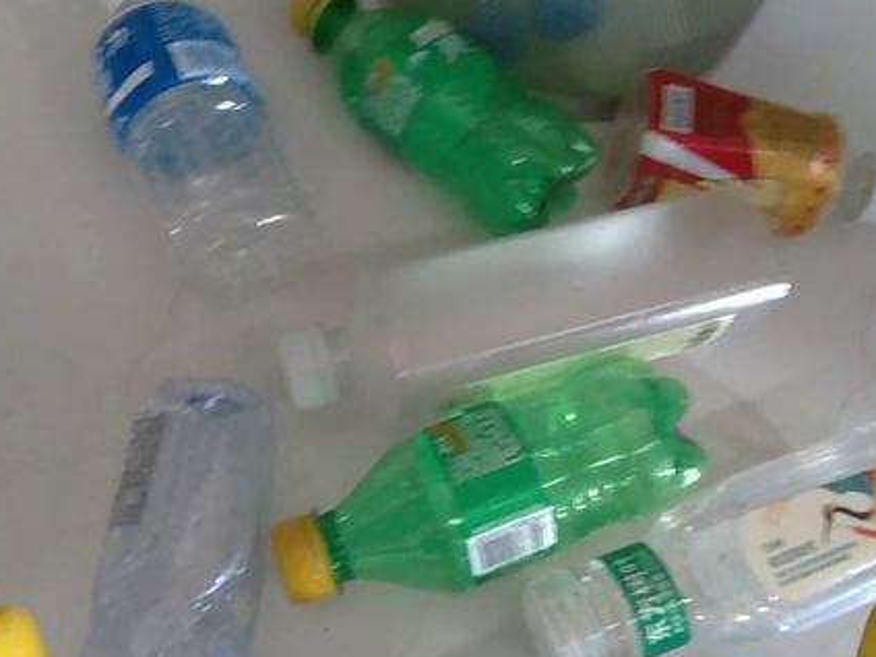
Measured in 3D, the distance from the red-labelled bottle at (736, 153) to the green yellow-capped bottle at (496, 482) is 0.18 m.
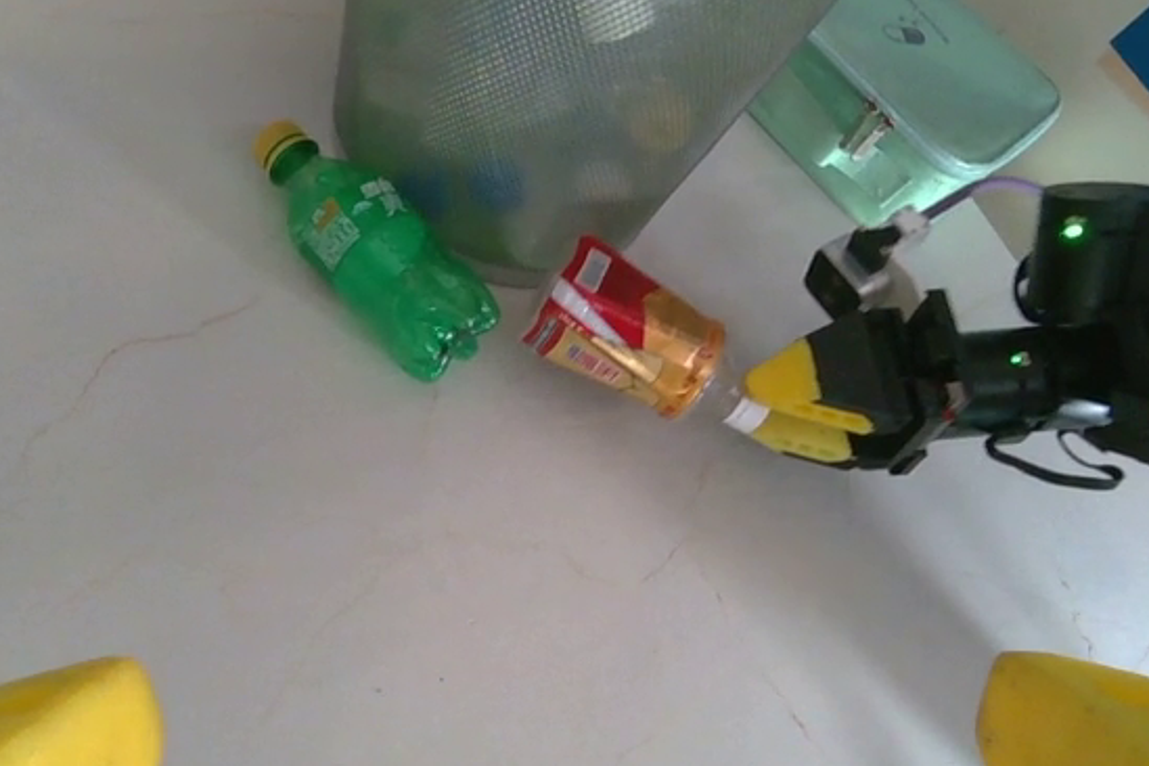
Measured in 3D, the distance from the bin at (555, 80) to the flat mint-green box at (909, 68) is 0.39 m.
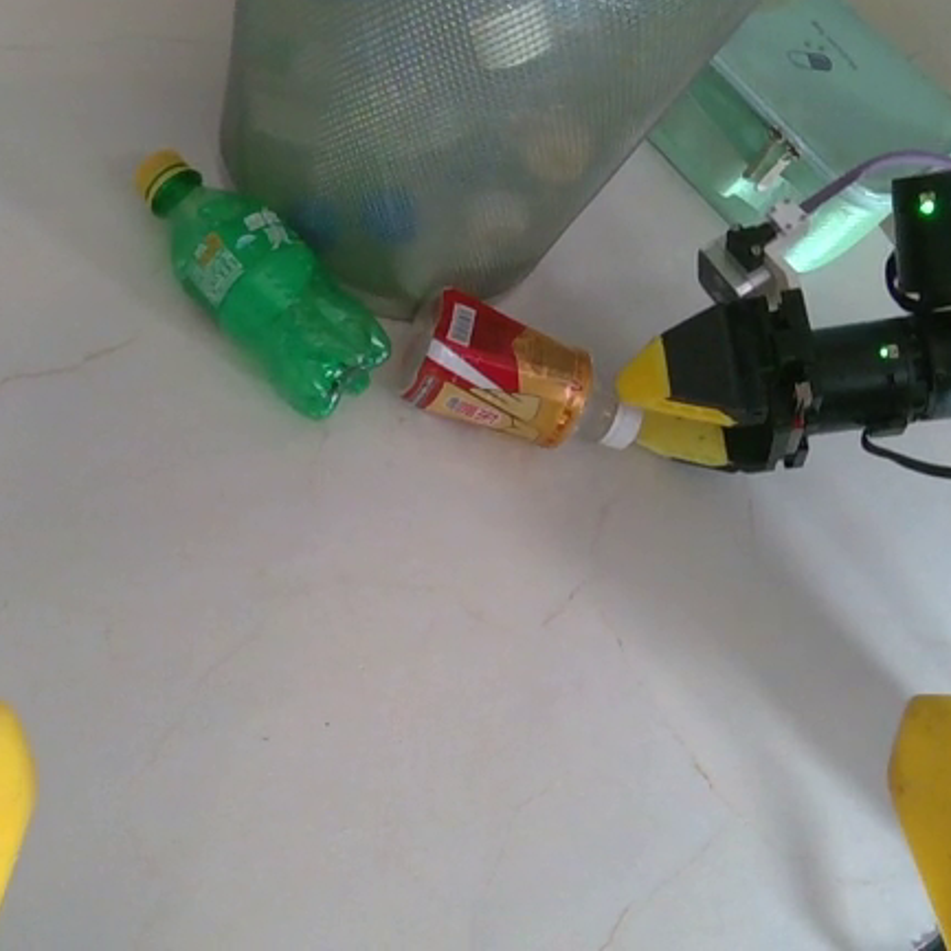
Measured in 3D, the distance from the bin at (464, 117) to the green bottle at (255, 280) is 0.13 m.
